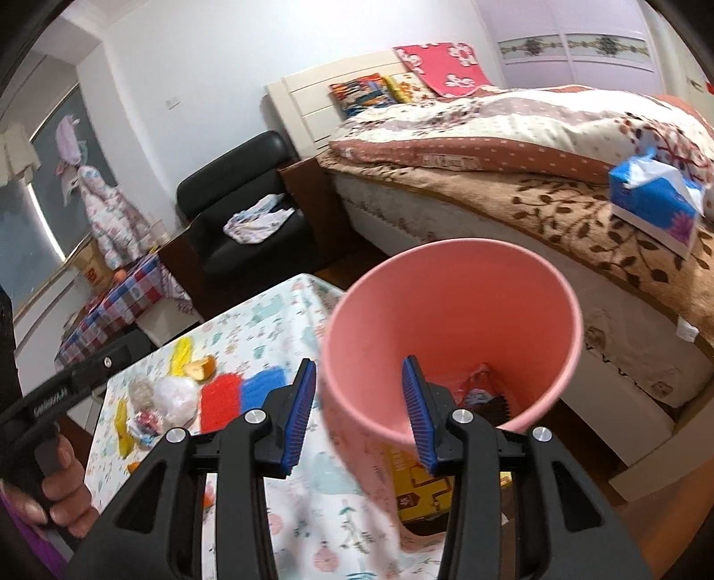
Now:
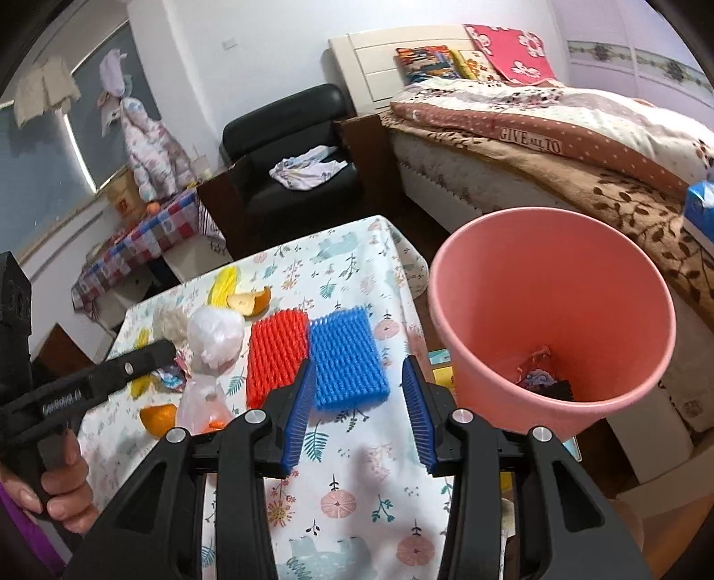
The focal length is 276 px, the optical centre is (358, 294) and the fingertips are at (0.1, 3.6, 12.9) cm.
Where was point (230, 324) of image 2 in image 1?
[184, 390]
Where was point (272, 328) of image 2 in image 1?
[215, 391]
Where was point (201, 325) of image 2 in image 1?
[162, 393]
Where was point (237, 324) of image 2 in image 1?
[190, 389]
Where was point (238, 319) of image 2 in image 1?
[191, 385]
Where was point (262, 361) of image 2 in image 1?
[209, 420]
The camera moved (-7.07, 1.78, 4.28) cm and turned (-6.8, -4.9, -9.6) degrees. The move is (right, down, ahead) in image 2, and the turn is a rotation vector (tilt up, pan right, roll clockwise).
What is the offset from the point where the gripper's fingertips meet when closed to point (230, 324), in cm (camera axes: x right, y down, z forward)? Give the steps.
Same point in image 1: (184, 390)
Lens distortion: too large to triangulate
Depth ~ 25.4 cm
Right of the camera ~ -12.9 cm
Down from the camera ~ 3.0 cm
From the fingertips = (right, down, depth) - fingertips = (-12.9, 3.0, 25.4) - (0.1, 3.6, 12.9) = (-13.0, -0.6, 12.5) cm
Between the fingers? no
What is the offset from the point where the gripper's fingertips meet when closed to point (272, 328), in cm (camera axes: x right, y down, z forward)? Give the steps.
Same point in image 1: (215, 391)
Lens distortion: too large to triangulate
Depth ~ 24.5 cm
Right of the camera ~ -7.9 cm
Down from the camera ~ 3.2 cm
From the fingertips = (right, down, depth) - fingertips = (-7.9, 3.2, 24.5) - (0.1, 3.6, 12.9) = (-8.0, -0.4, 11.6) cm
Between the fingers? no
